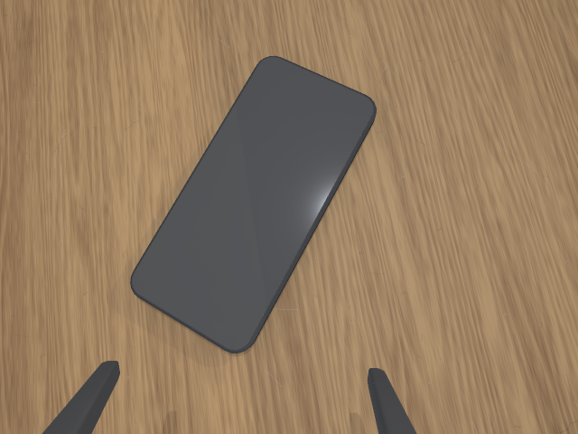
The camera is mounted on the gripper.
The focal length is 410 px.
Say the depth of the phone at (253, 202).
Depth: 21.5 cm.
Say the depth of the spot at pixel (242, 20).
Depth: 24.8 cm.
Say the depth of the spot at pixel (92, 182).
Depth: 23.6 cm.
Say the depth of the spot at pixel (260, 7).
Depth: 24.8 cm.
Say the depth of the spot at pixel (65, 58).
Depth: 25.5 cm.
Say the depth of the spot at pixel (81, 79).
Depth: 25.1 cm.
